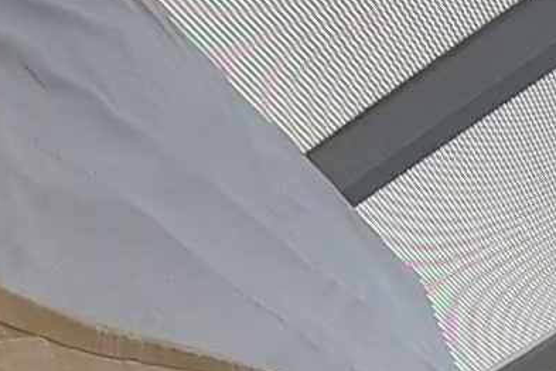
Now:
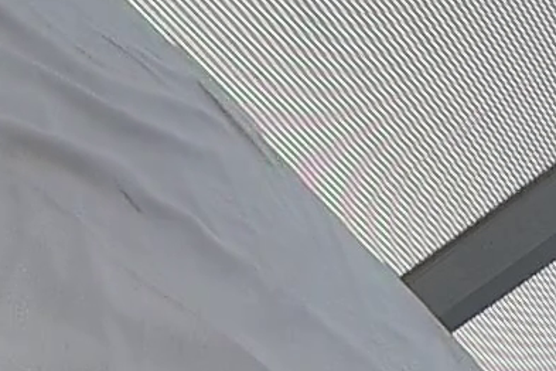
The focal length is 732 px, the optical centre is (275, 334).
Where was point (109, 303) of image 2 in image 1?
[22, 168]
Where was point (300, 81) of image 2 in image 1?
out of view
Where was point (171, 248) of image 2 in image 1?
[80, 116]
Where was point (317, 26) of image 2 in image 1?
out of view
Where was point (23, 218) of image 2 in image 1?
out of view
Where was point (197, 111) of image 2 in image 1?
out of view
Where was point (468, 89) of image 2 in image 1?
out of view
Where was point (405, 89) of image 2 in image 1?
out of view
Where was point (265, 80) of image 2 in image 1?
out of view
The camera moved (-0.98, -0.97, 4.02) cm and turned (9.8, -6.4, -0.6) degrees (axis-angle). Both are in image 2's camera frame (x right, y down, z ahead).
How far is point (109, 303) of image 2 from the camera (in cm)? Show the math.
Match in image 1: (22, 168)
Lens distortion: too large to triangulate
Estimated depth ≈ 42.0 cm
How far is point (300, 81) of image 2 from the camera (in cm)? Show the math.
Match in image 1: out of view, so can't triangulate
Estimated depth ≈ 126.4 cm
